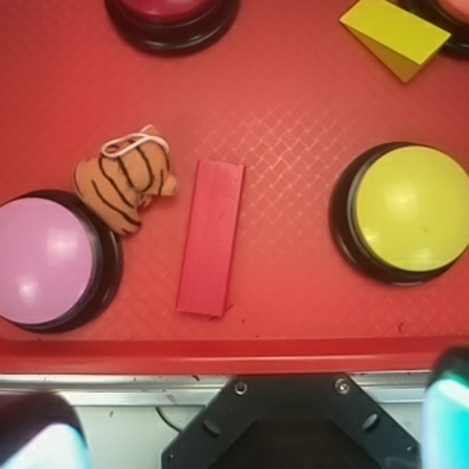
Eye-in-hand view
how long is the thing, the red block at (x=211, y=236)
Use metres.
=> 0.095 metres.
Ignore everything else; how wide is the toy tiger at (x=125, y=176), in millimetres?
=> 59 millimetres.
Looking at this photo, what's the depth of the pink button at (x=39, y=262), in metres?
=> 0.259 metres.
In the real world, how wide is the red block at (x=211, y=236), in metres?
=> 0.028 metres.
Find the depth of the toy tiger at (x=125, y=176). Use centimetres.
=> 27.4 centimetres.
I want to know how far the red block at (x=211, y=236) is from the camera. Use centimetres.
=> 28.3 centimetres.
